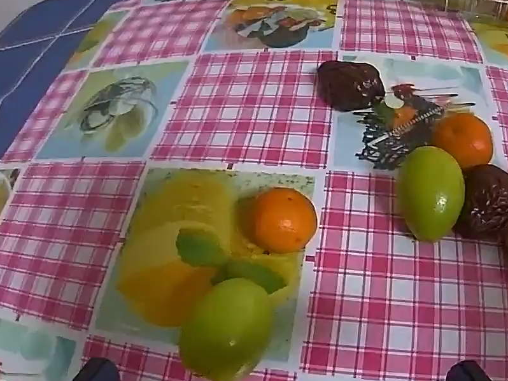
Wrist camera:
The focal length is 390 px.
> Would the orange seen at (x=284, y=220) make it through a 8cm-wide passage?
yes
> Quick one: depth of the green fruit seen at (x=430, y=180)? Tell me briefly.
About 18.9cm from the camera.
